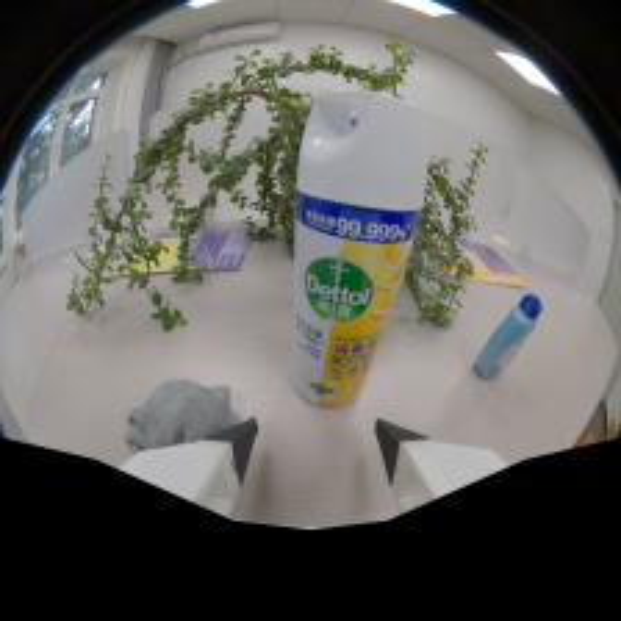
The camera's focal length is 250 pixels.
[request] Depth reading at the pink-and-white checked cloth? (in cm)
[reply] Not in the image
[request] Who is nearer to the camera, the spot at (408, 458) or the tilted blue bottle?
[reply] spot at (408, 458)
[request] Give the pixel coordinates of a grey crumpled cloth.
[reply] (178, 414)
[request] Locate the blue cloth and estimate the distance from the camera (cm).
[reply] Can't see any blue cloth
